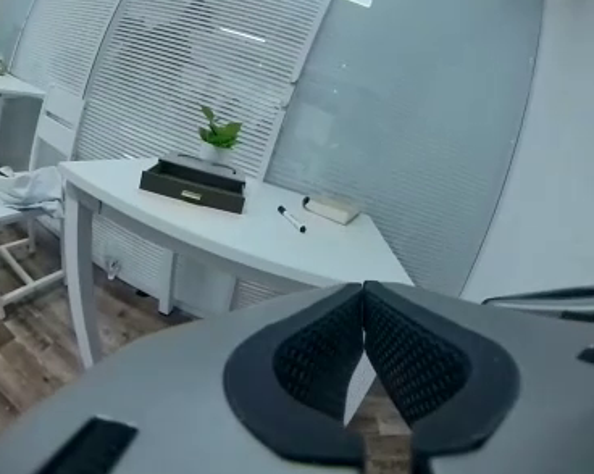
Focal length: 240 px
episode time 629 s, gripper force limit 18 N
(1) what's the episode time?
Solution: 629 s
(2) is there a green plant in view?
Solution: yes, there is
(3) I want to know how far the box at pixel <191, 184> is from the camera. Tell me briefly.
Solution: It's 539 millimeters away.
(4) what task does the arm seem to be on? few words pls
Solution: tidying items on a desk
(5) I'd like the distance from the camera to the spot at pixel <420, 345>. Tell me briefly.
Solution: Around 76 millimeters.
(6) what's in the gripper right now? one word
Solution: nothing
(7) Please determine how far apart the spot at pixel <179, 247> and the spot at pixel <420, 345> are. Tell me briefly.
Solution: Just about 470 millimeters.
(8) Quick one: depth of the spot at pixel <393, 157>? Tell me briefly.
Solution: 921 millimeters from the camera.
